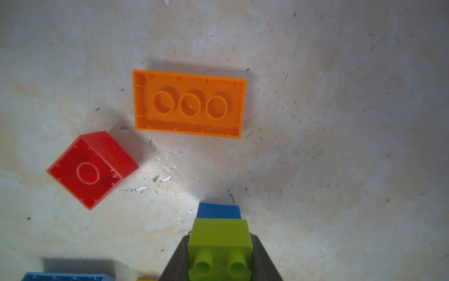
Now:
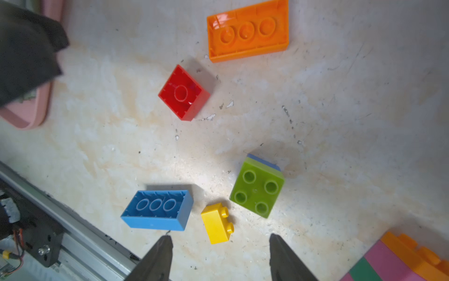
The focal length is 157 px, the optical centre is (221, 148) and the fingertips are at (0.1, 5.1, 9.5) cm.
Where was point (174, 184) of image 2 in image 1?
[87, 259]
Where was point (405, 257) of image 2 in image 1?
out of view
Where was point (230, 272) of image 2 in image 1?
out of view
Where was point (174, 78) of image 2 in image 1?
[75, 153]
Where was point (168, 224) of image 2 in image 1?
out of view
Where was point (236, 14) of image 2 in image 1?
[178, 78]
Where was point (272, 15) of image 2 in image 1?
[225, 91]
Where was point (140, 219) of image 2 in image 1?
out of view
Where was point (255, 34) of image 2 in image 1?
[202, 111]
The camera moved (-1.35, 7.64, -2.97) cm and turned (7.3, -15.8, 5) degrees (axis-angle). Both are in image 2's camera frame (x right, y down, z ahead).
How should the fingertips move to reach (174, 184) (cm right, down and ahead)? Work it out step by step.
Match in image 1: (87, 259)
Lens distortion: small
With the camera's turn undone = (87, 259) rotated by (-7.3, 15.8, -5) degrees = (150, 278)
Shift in y = 278 - 184 = 94 px
Pixels from centre = 278 - 148 = 130 px
Depth = (focal length * move down - pixels from centre * move ahead) / shift = (157 * 7.64 - 130 * (-2.97)) / 94 = (1199.48 - (-386.1)) / 94 = 1585.58 / 94 = 16.9 cm
Right of the camera: about -5.1 cm
Down from the camera: about 3.6 cm
From the fingertips = (right, down, depth) - fingertips = (-5.1, 3.6, 16.9) - (0.1, 5.1, 9.5) = (-5.2, -1.5, 7.4) cm
Between the fingers? no
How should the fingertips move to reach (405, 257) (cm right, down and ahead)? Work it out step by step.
Match in image 1: out of view, so can't triangulate
Estimated depth: about 11.1 cm
Right of the camera: about 13.1 cm
Down from the camera: about 7.2 cm
From the fingertips = (right, down, depth) - fingertips = (13.1, 7.2, 11.1) - (0.1, 5.1, 9.5) = (13.0, 2.1, 1.6) cm
Between the fingers? no
